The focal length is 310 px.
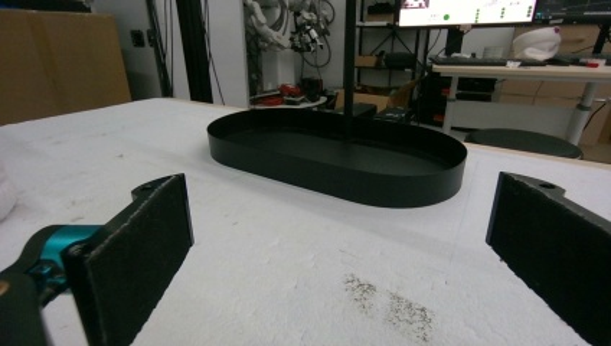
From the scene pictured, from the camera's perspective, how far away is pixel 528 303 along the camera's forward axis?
0.528 ft

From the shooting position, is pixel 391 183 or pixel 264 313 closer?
pixel 264 313

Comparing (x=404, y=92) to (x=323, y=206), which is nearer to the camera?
(x=323, y=206)

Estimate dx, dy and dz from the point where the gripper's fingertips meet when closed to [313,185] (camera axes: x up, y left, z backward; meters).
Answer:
(-0.005, 0.001, -0.170)

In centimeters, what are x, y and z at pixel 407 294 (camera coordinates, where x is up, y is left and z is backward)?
(-6.6, -5.5, -16.9)

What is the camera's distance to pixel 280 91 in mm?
3078

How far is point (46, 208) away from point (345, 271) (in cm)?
25.5

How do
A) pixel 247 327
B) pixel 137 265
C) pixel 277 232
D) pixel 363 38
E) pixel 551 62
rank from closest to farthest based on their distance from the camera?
1. pixel 137 265
2. pixel 247 327
3. pixel 277 232
4. pixel 551 62
5. pixel 363 38

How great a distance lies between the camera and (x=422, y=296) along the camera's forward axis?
0.548ft

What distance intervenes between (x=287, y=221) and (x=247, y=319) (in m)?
0.090

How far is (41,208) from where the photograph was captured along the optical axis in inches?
10.33

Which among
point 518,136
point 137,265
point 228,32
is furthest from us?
point 228,32

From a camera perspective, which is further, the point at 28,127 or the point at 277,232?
the point at 28,127

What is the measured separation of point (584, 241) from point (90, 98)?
2228 mm

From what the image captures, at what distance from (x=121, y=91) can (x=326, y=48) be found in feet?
6.567

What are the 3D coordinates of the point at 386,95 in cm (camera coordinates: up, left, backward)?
(64.7, -69.1, -263.9)

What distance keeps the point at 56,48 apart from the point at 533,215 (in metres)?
2.174

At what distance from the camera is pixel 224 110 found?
587mm

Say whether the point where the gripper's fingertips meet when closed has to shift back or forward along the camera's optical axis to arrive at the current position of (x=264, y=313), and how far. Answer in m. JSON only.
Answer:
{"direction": "forward", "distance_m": 0.047}

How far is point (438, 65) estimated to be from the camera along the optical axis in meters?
1.361

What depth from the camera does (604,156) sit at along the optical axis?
1851mm

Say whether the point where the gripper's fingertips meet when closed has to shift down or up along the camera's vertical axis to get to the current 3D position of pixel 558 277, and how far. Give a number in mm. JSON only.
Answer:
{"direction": "down", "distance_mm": 17}

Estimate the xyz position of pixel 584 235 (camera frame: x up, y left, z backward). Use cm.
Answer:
(-1.3, -5.8, -6.4)

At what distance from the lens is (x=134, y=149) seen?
1.300ft

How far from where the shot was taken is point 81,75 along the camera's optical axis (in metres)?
1.750

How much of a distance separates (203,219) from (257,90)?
9.934ft

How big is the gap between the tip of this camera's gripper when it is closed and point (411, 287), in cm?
9.7
